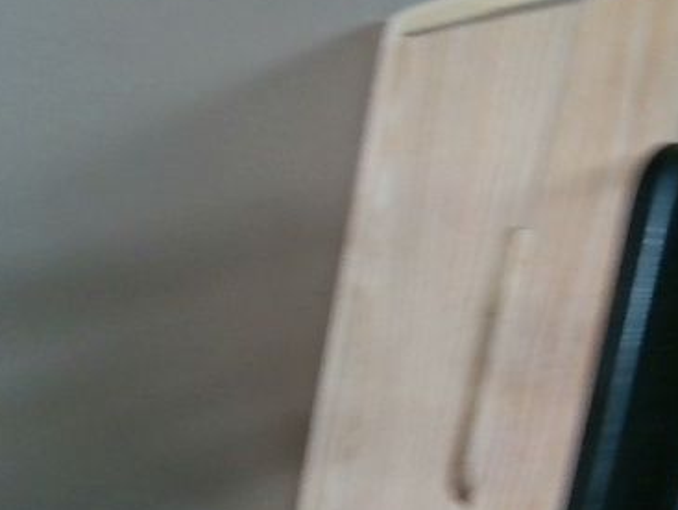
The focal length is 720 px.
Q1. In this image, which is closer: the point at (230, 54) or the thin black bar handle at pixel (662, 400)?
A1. thin black bar handle at pixel (662, 400)

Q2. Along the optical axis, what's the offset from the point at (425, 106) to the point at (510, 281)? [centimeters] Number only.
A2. -7.7

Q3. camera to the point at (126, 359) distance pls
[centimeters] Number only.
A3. 39.7

